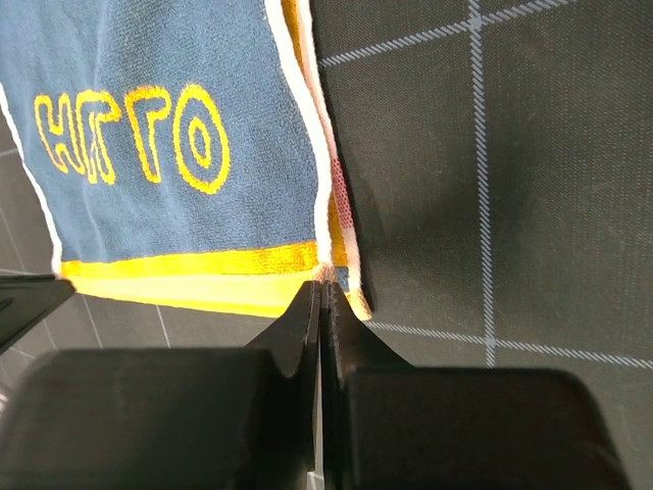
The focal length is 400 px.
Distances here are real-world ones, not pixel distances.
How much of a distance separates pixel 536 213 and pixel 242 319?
159 mm

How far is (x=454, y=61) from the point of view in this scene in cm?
12.6

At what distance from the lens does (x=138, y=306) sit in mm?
284

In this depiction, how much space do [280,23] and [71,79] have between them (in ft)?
0.465

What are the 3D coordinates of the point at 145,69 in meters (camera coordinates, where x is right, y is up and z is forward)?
(-0.082, 0.079, 0.178)

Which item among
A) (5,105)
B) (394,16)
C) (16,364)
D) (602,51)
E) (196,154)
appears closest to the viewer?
(602,51)

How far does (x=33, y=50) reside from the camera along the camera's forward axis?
23.0 centimetres

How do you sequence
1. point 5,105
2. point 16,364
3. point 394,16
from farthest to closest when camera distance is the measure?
point 16,364 > point 5,105 > point 394,16

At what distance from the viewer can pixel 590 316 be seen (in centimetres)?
12.8

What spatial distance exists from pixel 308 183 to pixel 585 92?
0.093 m

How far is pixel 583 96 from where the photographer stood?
0.111 meters

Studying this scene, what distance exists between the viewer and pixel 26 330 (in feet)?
0.888

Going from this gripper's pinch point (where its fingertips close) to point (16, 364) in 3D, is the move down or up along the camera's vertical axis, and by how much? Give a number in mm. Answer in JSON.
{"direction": "down", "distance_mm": 133}

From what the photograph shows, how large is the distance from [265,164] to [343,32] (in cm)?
5.7

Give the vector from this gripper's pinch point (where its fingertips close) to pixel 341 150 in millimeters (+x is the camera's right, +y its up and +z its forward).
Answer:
(8, 55, 8)

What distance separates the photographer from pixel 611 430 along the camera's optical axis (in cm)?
13.6

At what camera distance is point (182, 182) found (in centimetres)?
19.1

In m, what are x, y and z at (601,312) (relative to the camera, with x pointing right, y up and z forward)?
(0.087, -0.022, 0.126)

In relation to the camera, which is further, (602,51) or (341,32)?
(341,32)

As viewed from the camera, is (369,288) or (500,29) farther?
(369,288)

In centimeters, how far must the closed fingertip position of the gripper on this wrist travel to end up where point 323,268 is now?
1.1

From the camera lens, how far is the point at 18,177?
1.056 ft

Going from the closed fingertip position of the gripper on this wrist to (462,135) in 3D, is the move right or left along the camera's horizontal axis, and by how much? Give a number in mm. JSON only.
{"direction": "right", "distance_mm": 47}

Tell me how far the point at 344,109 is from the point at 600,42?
8.1 cm

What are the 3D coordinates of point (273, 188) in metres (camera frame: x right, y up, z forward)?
(-0.022, 0.023, 0.163)

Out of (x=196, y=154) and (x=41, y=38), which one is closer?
(x=196, y=154)

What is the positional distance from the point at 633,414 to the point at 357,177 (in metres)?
0.124
